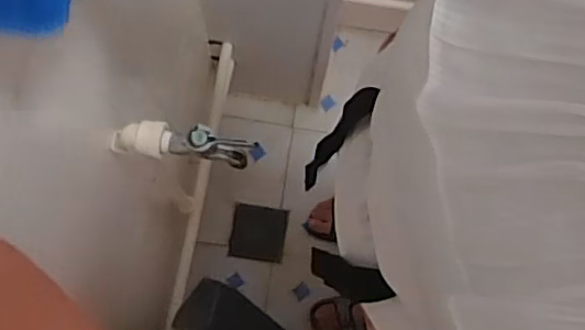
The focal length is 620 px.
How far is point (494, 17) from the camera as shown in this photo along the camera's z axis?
0.838 ft

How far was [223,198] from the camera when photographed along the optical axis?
1.44 m

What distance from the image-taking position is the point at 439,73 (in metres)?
0.28

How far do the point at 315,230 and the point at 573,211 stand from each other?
1.21 metres

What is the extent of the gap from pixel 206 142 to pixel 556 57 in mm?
435

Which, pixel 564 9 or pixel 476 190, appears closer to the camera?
pixel 564 9

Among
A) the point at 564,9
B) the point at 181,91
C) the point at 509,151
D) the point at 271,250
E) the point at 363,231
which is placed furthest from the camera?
the point at 271,250

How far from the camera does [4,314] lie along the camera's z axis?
228mm

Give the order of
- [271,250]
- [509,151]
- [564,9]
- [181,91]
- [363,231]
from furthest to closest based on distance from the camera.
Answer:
[271,250]
[181,91]
[363,231]
[509,151]
[564,9]

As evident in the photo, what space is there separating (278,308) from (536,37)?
1212mm

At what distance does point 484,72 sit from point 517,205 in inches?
2.26

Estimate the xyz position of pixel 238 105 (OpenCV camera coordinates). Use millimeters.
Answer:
(-130, -143, 1478)

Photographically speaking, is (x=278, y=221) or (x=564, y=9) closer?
(x=564, y=9)

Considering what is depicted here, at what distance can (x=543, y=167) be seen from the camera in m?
0.24

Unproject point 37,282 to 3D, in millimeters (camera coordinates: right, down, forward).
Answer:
(-101, 46, 246)

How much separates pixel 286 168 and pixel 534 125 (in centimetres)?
123.7

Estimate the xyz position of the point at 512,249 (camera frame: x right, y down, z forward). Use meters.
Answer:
(0.088, 0.034, 0.249)

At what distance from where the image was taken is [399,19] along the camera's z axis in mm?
1495

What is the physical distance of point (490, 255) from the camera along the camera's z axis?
25.7 centimetres

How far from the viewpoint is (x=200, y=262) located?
1391 mm

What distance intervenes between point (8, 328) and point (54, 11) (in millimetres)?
160

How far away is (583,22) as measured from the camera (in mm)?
225

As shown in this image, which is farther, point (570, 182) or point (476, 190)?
point (476, 190)
